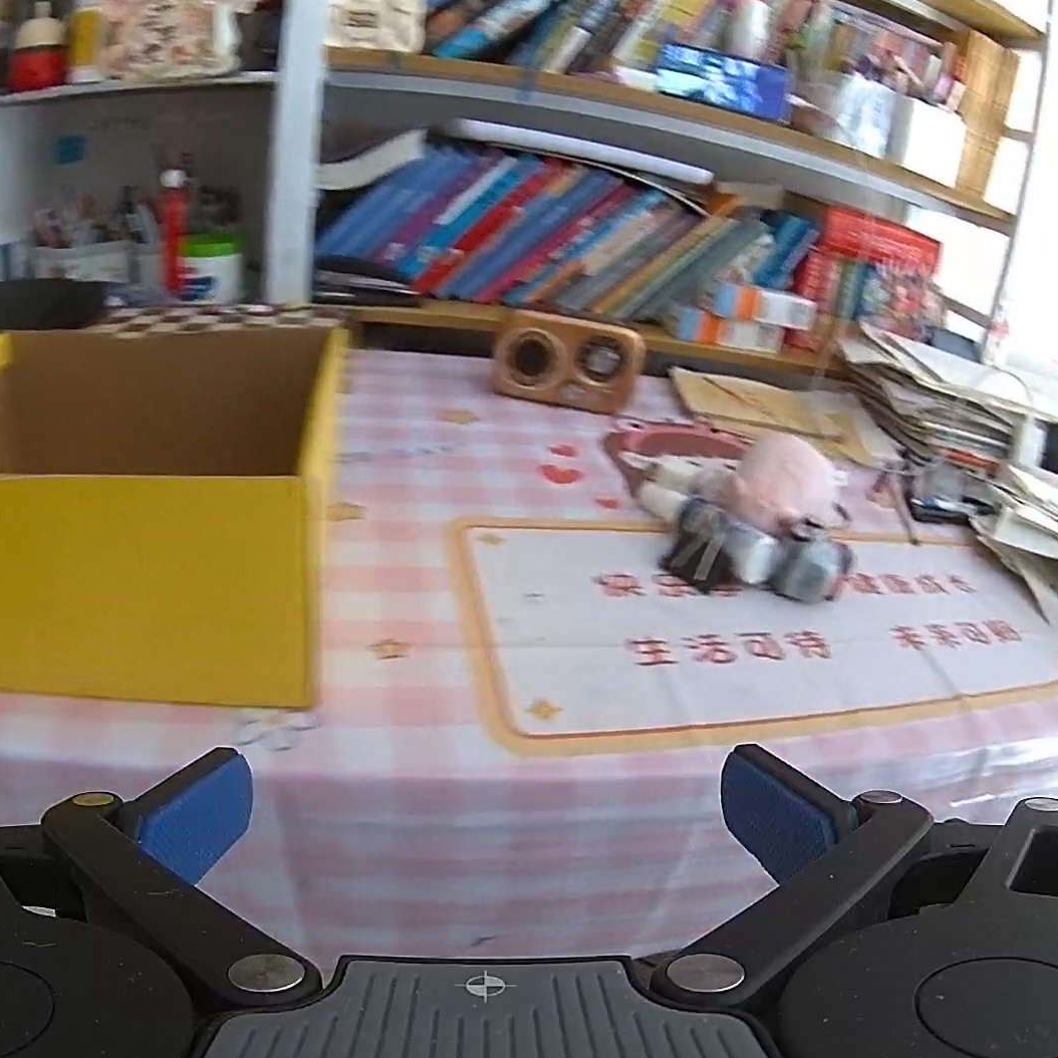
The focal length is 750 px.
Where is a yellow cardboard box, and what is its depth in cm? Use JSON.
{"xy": [82, 511], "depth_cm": 26.2}
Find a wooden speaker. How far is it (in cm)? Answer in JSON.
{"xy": [545, 357], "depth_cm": 68.4}
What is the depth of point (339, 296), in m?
0.797
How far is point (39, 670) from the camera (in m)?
0.302
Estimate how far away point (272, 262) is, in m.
0.729
